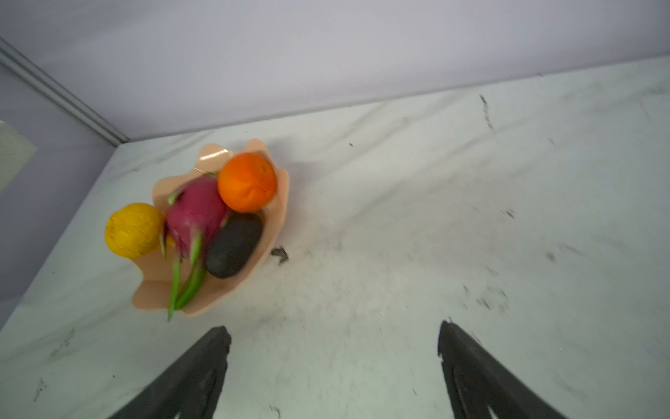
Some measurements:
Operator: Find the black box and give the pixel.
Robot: I don't see the black box anywhere in the frame.
